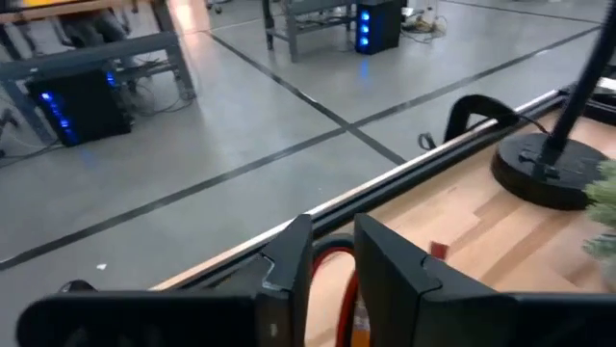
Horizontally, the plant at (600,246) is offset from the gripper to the right.
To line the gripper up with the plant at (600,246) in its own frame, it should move 22.3 cm right and 8.2 cm down.
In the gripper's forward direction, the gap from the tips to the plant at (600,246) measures 11.9 cm.
